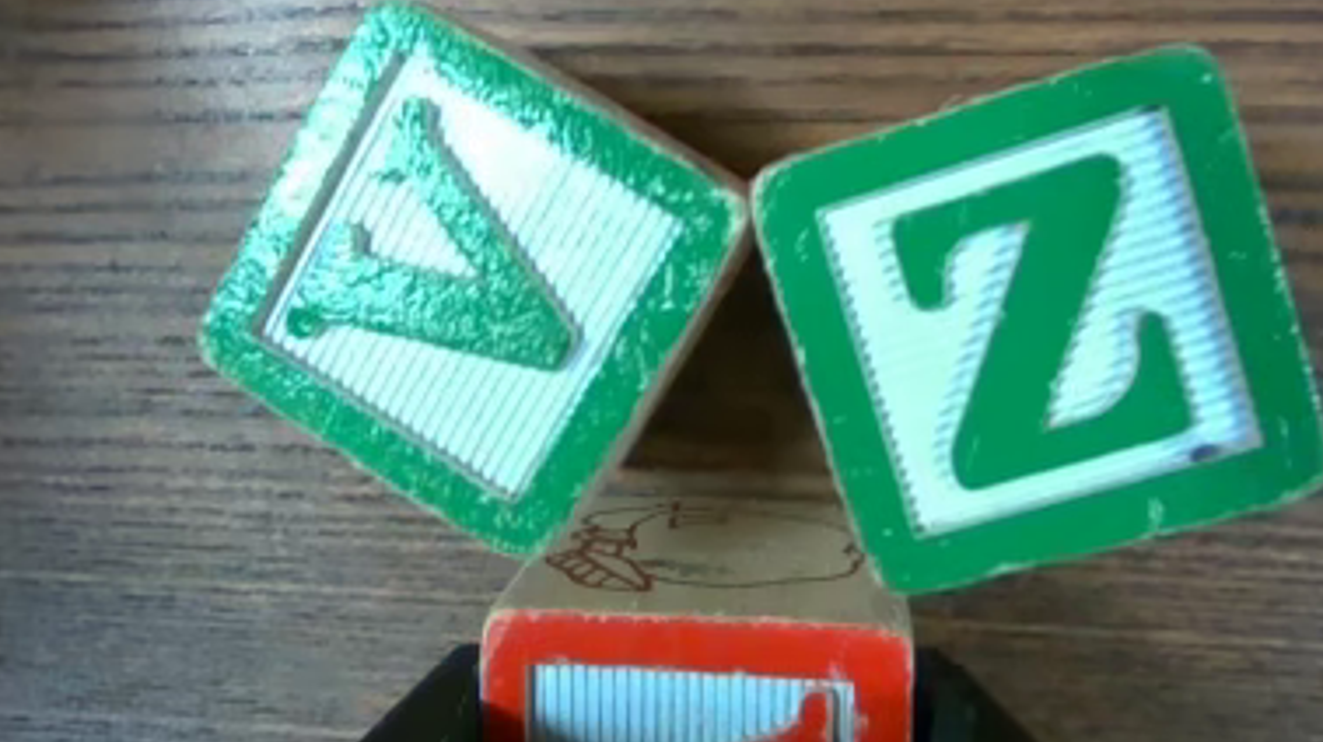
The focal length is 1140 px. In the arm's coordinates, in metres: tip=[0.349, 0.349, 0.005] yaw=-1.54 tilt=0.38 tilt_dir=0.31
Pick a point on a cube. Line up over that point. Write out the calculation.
Cube: at (1020, 257)
Where the gripper would land: (701, 699)
Offset right in the image ≈ 0.022 m
Offset up in the image ≈ 0.037 m
Image right, in the arm's axes = (cos(yaw), sin(yaw)) = (cos(-1.54), sin(-1.54)) = (0.031, -1.000)
Image up, in the arm's axes = (-sin(yaw), cos(yaw)) = (1.000, 0.031)
Move = offset right * image right + offset up * image up = 0.022 * (0.031, -1.000) + 0.037 * (1.000, 0.031) = (0.038, -0.021) m
New position = tip + move = (0.349, 0.349) + (0.038, -0.021) = (0.387, 0.328) m
Length of the move = sqrt(0.038^2 + (-0.021)^2) = 0.043 m
Lined up already (within 0.02 m)? 0.043 >= 0.02, so no
